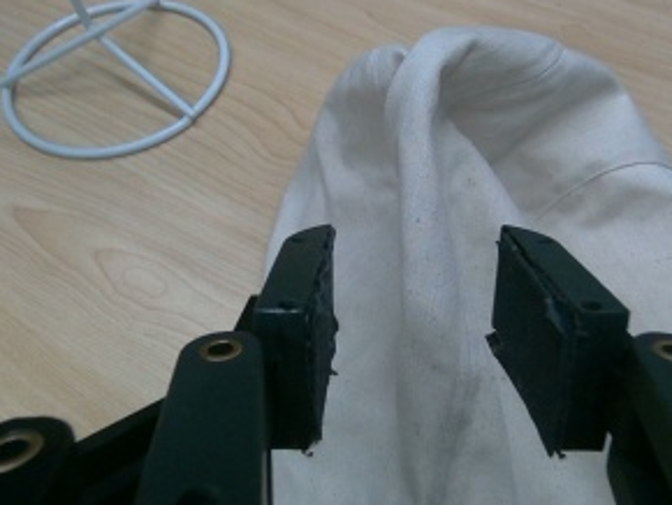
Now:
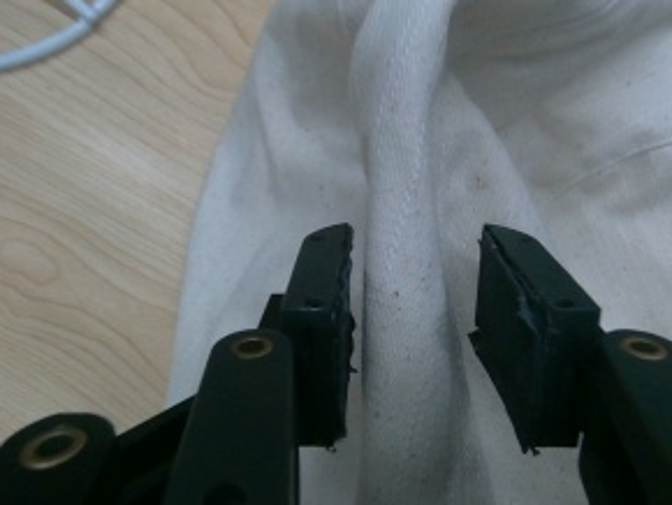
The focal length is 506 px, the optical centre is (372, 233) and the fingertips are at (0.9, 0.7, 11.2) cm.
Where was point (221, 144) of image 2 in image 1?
[287, 192]
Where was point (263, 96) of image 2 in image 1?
[321, 149]
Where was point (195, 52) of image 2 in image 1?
[265, 135]
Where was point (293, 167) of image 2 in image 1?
[343, 198]
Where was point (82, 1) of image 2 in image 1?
[186, 104]
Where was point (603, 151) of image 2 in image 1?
[568, 178]
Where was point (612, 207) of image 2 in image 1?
[583, 221]
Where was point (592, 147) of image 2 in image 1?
[559, 176]
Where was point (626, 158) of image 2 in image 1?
[586, 182]
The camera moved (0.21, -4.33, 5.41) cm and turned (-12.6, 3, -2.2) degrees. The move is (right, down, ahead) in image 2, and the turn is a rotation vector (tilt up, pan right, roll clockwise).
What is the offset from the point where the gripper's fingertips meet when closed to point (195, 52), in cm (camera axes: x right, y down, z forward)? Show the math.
In image 1: (265, 135)
Lens distortion: small
Without the rotation = (265, 135) rotated by (12.6, -3, 2.2) degrees = (234, 5)
Parallax in y = 5 - 52 = -47 px
Pixels from centre = 5 - 233 = -228 px
Depth = (focal length · move down - pixels from centre · move ahead) / parallax = (506 · (-4.33) - (-228) · 5.41) / (-47) = (-2190.98 - (-1233.48)) / (-47) = -957.5 / (-47) = 20.4 cm
Right of the camera = (x - centre x) · depth / focal length = (195 - 372) · 20.4 / 506 = -7.1 cm
Down from the camera = (y - centre y) · depth / focal length = (52 - 233) · 20.4 / 506 = -7.3 cm
Offset = (right, down, depth) - fingertips = (-7.1, -7.3, 20.4) - (0.9, 0.7, 11.2) = (-8.0, -8.0, 9.2) cm
Would closing now pinch that exact spot? no
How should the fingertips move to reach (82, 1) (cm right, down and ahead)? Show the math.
In image 1: (186, 104)
Lens distortion: small
Without the rotation = (186, 104) rotated by (12.6, -3, 2.2) degrees = (145, -37)
Parallax in x = 145 - 82 = 63 px
Pixels from centre = 145 - 372 = -227 px
Depth = (focal length · move right - pixels from centre · move ahead) / parallax = (506 · 0.21 - (-227) · 5.41) / 63 = (106.26 - (-1228.07)) / 63 = 1334.33 / 63 = 21.2 cm
Right of the camera ≈ -12.3 cm
Down from the camera ≈ -9.9 cm
Offset = (right, down, depth) - fingertips = (-12.3, -9.9, 21.2) - (0.9, 0.7, 11.2) = (-13.2, -10.6, 10.0) cm
Would closing now pinch that exact spot? no
